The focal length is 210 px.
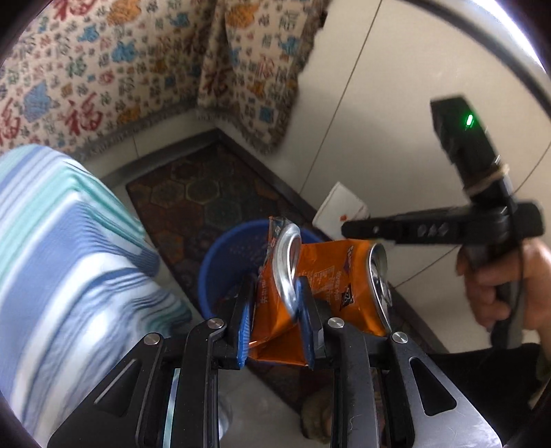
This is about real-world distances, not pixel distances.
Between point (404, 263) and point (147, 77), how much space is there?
863 mm

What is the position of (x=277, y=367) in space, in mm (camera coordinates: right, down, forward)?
(10, 340, 446)

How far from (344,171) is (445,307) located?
0.477m

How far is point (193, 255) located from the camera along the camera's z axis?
567 mm

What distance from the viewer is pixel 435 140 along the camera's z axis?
0.291 metres

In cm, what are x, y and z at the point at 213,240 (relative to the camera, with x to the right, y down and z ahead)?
(-17.3, 3.4, 60.6)

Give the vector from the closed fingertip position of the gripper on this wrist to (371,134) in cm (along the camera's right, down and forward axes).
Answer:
(21.0, -23.5, 25.9)

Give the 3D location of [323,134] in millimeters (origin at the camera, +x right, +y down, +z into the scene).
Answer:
(125, -232, 479)

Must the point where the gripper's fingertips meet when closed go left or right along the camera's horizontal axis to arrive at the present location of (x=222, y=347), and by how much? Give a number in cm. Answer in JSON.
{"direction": "left", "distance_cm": 1.8}

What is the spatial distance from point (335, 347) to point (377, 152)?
1.458ft

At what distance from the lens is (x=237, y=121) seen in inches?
25.21

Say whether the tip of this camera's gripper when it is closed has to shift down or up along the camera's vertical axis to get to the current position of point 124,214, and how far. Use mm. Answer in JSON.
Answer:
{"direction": "up", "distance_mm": 55}

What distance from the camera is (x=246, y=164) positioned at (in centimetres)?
81.6

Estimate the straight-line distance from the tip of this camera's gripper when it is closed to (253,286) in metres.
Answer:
0.027

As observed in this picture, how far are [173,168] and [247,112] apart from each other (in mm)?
376

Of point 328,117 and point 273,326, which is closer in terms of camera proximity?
point 273,326

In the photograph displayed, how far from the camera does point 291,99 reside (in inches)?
18.89

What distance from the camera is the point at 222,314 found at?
8.4 cm

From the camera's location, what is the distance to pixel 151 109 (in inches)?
19.70

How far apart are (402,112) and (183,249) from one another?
0.634 metres

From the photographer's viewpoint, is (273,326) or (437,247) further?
(437,247)

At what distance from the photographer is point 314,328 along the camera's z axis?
72 mm

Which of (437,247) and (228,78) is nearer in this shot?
(437,247)

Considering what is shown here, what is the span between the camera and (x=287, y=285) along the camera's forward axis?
0.326 feet

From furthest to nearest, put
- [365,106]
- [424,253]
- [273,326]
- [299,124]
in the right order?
[299,124] → [424,253] → [365,106] → [273,326]

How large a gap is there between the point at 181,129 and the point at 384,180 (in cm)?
67.7

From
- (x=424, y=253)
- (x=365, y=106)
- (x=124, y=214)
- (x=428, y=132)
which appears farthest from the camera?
(x=424, y=253)
